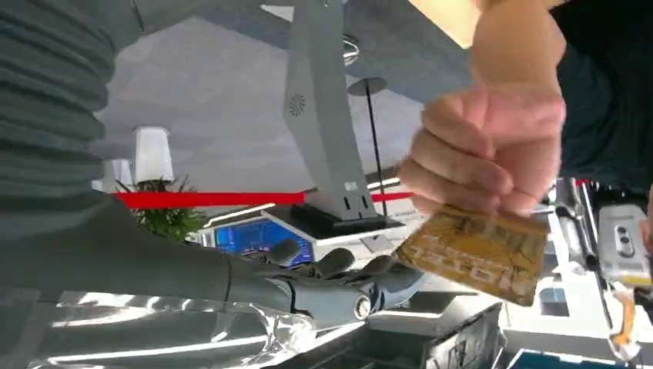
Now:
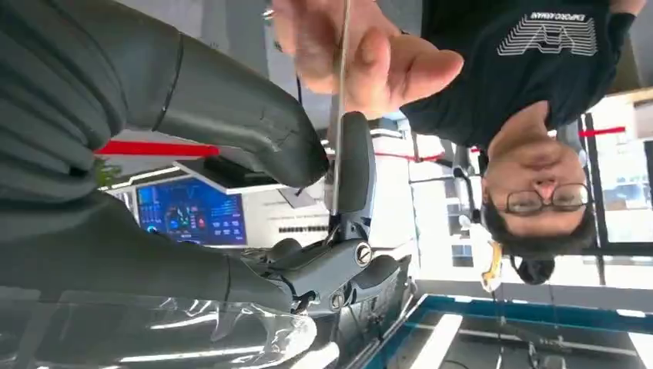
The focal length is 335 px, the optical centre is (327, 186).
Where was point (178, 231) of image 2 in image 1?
hidden
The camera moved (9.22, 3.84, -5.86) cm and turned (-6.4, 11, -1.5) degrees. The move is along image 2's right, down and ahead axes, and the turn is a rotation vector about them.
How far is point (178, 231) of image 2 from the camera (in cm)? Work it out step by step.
Match in image 1: hidden, so can't triangulate
Depth ≈ 711.1 cm
